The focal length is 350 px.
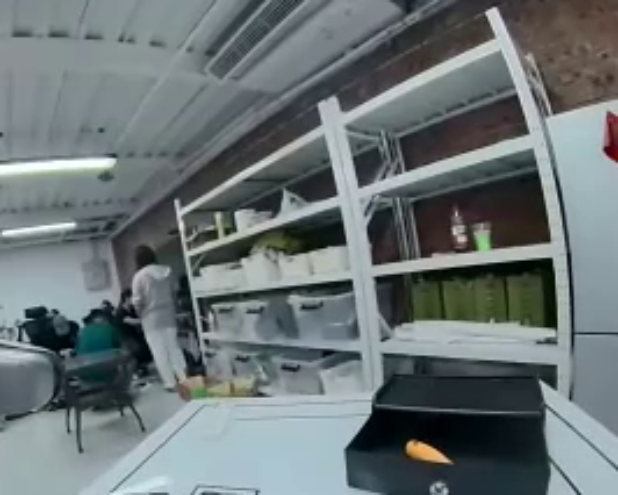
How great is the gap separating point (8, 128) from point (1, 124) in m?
0.120

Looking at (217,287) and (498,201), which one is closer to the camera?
(498,201)

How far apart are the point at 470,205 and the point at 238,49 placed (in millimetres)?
1825

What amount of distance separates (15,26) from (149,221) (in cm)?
407.5

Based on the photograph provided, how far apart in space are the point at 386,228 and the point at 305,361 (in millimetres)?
1096

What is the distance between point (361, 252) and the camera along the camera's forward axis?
80.66 inches

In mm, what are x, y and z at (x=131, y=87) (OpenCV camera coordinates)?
(-1446, -1484, 2776)

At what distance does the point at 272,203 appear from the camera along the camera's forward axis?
11.261 feet

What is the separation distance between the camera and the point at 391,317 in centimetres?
250.9

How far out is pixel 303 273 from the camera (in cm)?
239.5

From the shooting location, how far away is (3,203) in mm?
3909

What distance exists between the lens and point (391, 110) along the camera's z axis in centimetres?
205.4

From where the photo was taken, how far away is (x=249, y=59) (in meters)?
2.463

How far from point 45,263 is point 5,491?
4441mm

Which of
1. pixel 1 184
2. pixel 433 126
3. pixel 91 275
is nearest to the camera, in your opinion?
pixel 433 126

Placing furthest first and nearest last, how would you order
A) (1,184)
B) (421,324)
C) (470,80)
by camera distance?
(1,184) > (421,324) > (470,80)

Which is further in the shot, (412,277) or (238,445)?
(412,277)

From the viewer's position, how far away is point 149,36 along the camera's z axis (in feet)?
7.432

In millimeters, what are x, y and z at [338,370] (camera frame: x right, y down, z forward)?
(216, 789, 2279)

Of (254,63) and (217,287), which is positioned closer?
(254,63)

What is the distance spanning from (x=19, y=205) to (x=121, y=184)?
1691 mm

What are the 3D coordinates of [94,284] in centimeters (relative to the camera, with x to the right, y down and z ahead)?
(-353.8, 53.4, 511.3)

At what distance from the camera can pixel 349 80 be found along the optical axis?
278.3 centimetres
